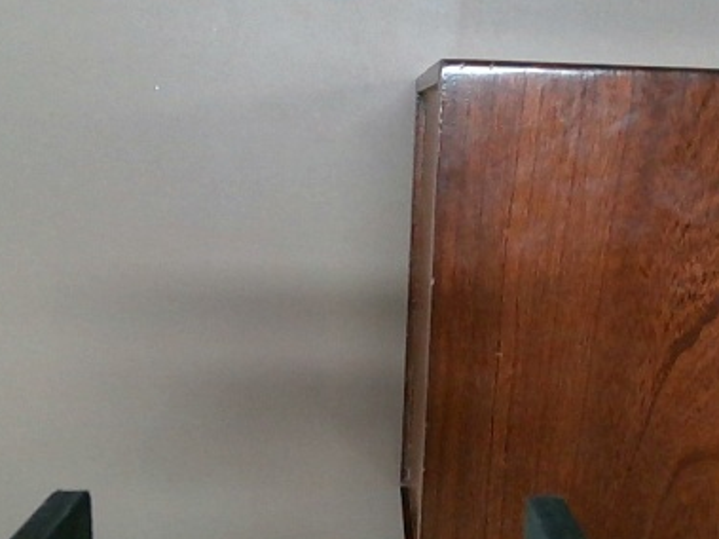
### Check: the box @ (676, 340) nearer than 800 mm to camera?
yes

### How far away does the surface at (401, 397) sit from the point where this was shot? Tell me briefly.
Looks like 617 mm.

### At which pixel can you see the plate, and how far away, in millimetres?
This image doesn't seem to have a plate in it.

